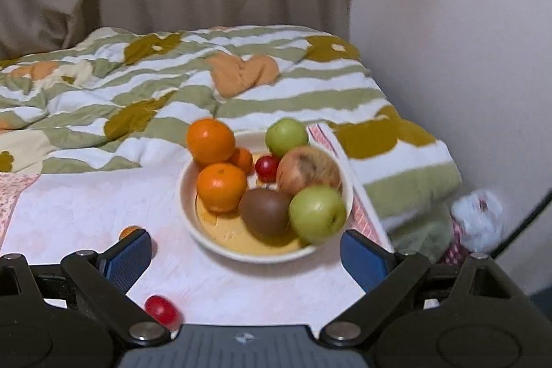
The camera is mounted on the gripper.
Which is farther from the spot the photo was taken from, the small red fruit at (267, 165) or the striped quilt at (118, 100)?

striped quilt

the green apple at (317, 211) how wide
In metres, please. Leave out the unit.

0.054

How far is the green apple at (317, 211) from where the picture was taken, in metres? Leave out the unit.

0.295

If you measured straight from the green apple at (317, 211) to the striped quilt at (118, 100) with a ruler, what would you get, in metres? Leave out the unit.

0.807

